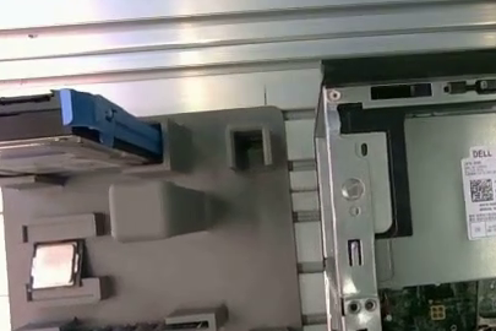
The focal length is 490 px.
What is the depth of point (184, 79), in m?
0.380
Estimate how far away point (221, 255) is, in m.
0.367
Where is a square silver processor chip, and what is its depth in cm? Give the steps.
Location: (55, 267)
Endpoints: (32, 266), (80, 266)
Apparent size = 80 − 32 = 48 px
Actual size ≈ 3.5 cm
Distance = focal length × actual size / apparent size = 490 × 3.5 / 48 = 35.7 cm
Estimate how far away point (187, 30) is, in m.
0.381
